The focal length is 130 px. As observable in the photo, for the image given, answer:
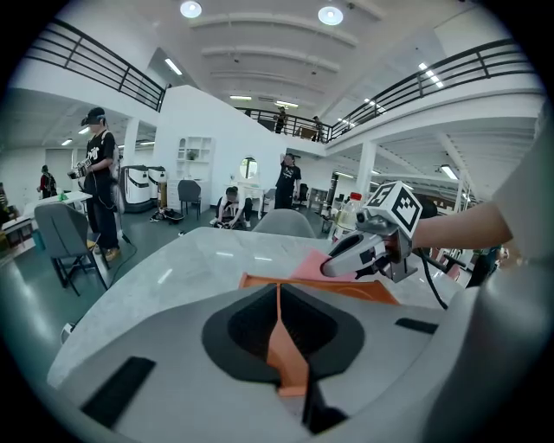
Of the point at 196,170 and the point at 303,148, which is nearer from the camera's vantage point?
the point at 196,170

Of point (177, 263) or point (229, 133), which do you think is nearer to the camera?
point (177, 263)

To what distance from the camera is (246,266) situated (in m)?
0.32

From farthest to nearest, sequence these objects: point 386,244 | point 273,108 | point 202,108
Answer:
point 273,108
point 202,108
point 386,244

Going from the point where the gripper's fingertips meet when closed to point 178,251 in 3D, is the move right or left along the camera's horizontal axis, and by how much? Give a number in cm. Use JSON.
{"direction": "left", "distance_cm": 28.5}

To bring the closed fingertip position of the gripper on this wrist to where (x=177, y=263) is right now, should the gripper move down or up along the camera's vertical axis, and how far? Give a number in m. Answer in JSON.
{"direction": "down", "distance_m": 0.050}

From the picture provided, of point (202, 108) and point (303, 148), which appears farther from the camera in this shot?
point (303, 148)

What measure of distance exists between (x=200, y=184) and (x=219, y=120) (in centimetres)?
175.1

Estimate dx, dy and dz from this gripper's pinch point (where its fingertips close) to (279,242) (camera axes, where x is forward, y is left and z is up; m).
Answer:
(0.373, 0.000, -0.025)

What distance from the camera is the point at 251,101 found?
224.18 inches

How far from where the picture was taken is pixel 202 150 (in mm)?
2837

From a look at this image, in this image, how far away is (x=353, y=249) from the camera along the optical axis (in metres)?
0.18

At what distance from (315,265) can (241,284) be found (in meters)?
0.12

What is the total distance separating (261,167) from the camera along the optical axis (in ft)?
10.86

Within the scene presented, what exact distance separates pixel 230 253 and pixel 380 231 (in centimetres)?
36.0

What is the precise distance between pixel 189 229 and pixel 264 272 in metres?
2.22

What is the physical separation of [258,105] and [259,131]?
4.98 meters

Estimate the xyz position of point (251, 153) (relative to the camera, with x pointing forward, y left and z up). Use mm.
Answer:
(3163, 665, 1788)

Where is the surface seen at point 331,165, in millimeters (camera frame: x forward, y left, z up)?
(5375, -2435, 2529)

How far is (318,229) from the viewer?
354.2cm

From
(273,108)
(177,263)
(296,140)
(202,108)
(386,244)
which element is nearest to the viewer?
(386,244)

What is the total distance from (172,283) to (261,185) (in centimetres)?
341.3

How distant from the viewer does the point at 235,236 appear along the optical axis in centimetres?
47.3

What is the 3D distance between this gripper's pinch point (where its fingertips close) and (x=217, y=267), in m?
0.24

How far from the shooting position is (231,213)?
269.0cm

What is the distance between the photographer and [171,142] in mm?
2631

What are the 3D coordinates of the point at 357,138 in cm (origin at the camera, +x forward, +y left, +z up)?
(274.4, -210.3, 215.9)
